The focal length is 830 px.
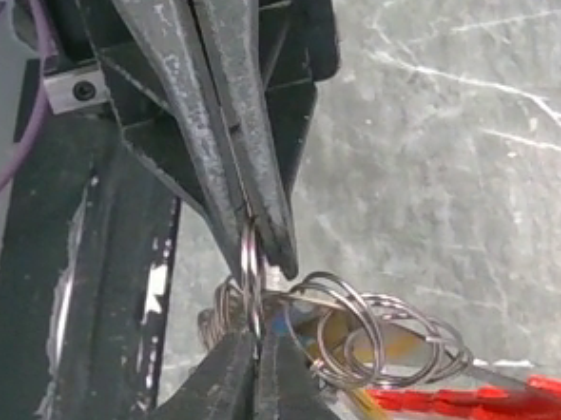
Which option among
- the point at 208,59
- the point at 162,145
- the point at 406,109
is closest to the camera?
the point at 208,59

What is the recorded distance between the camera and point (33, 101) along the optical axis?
1.906 feet

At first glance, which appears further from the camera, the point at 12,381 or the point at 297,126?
the point at 12,381

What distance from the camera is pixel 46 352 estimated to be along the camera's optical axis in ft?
1.68

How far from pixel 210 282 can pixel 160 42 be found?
35.4 cm

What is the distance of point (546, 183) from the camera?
480mm

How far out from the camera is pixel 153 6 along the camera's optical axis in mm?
163

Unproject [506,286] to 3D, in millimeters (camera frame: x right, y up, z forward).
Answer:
(128, -43, 464)

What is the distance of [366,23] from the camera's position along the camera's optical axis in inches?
21.54

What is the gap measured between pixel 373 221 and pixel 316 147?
0.205 ft

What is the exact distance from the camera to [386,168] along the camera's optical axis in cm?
50.7

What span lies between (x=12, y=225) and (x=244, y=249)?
1.415 ft

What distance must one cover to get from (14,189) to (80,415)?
0.17 meters

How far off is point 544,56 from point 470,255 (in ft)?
0.45

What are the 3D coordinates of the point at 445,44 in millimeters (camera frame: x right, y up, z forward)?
(105, 104, 528)

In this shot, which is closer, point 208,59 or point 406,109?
point 208,59

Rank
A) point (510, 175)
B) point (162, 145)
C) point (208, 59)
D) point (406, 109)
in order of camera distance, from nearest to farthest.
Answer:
point (208, 59)
point (162, 145)
point (510, 175)
point (406, 109)

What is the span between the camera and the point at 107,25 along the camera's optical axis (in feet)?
0.65

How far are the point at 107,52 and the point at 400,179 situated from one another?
1.060 ft

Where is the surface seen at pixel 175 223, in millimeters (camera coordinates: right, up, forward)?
(-67, -9, 527)

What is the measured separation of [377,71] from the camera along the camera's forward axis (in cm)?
53.2

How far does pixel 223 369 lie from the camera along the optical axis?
12.2cm

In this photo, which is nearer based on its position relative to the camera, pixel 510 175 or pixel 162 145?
pixel 162 145
